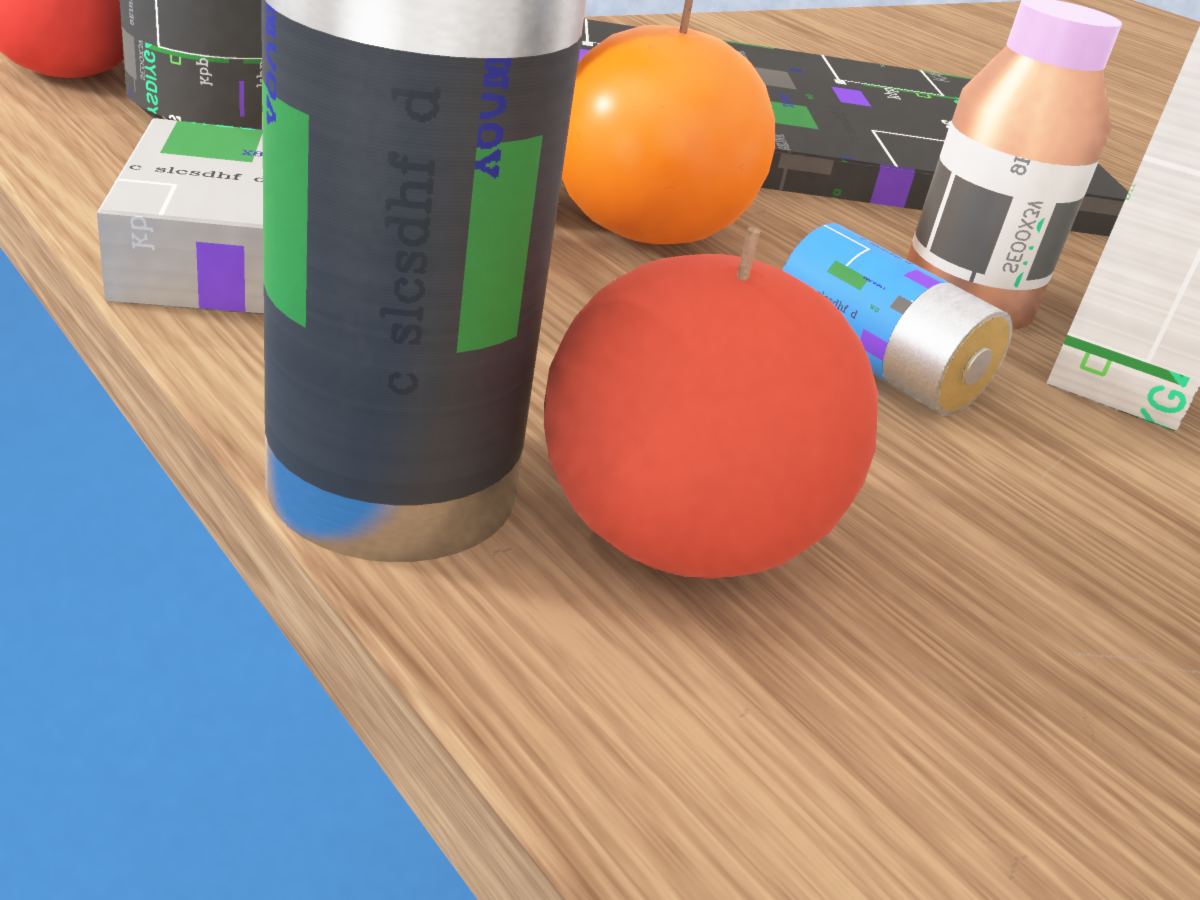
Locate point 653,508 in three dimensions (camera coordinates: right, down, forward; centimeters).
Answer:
(1.0, 1.1, 22.0)

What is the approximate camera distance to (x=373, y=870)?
105.8cm

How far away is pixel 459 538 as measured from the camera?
0.802ft

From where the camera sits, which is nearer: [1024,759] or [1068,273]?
[1024,759]

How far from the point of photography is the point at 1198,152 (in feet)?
1.011

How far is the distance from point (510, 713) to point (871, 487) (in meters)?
0.124

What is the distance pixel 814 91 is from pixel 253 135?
27.9cm

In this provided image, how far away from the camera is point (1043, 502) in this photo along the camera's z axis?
0.300m

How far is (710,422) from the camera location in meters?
0.212

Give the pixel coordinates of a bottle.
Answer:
[1019,159]

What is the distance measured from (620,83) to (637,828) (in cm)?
23.8

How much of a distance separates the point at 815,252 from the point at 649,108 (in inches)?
2.66

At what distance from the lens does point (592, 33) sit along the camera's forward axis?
21.82 inches

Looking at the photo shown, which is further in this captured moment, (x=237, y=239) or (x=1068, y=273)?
(x=1068, y=273)

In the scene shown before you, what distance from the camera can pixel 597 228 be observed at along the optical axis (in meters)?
0.402

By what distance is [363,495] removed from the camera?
0.759 ft

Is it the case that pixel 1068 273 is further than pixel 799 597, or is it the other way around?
pixel 1068 273

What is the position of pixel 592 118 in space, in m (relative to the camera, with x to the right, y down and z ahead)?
(-0.002, -0.103, 0.360)
